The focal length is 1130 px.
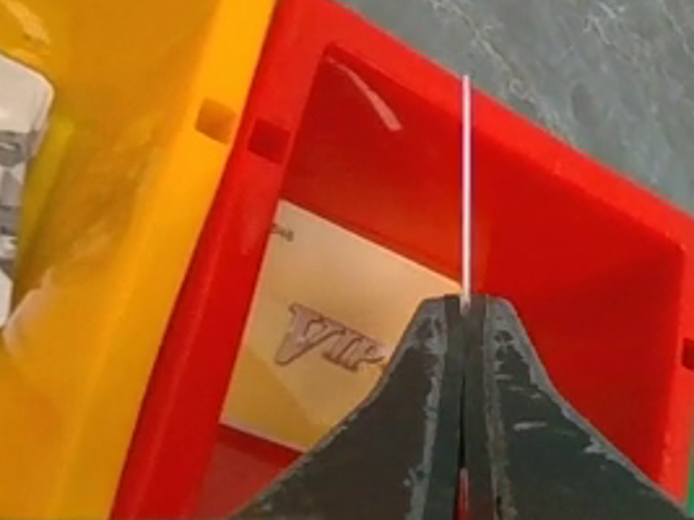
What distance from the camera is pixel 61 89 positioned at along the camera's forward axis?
0.25 metres

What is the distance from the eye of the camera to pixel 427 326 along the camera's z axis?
137mm

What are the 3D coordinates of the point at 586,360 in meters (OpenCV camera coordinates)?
(0.058, 0.024, 0.268)

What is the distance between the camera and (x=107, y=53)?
233 millimetres

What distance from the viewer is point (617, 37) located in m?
0.38

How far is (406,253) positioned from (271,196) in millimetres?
97

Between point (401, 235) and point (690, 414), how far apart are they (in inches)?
3.30

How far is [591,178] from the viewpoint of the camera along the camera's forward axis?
0.24m

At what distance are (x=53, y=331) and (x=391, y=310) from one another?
0.344ft

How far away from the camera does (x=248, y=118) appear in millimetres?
202

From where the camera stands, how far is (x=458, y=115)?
22.9 centimetres

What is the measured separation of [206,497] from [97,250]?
0.08 metres

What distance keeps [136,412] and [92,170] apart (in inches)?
2.79

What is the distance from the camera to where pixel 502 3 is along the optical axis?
0.35 m

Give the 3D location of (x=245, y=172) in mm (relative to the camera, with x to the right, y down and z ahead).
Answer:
(-17, -15, 197)

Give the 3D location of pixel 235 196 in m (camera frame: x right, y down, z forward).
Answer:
(-0.018, -0.011, 0.196)

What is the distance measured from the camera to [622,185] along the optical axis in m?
0.25
